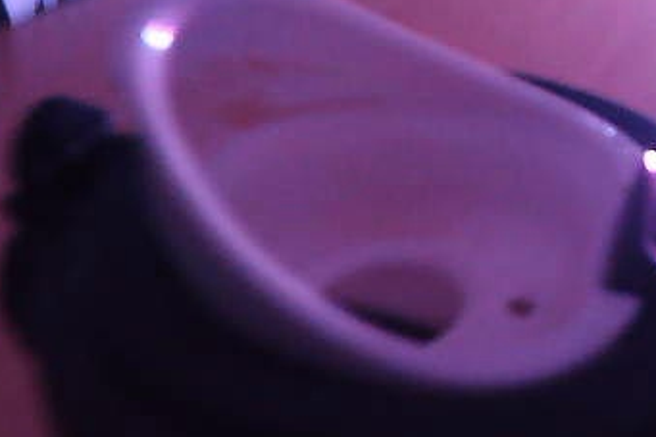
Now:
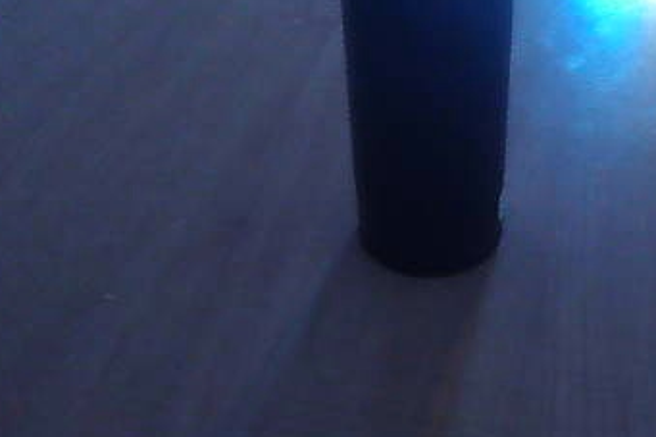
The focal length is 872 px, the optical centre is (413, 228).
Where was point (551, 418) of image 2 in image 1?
out of view
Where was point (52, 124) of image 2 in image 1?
out of view
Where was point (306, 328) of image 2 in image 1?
out of view
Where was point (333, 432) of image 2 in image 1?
out of view
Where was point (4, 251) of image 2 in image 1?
out of view
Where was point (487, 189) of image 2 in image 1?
out of view
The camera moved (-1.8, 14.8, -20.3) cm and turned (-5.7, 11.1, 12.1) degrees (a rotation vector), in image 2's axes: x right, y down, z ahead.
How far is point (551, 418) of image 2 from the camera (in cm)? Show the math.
Same point in image 1: out of view, so can't triangulate
Depth ~ 31.4 cm
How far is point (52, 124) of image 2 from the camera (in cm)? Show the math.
Same point in image 1: out of view, so can't triangulate
Depth ~ 48.0 cm
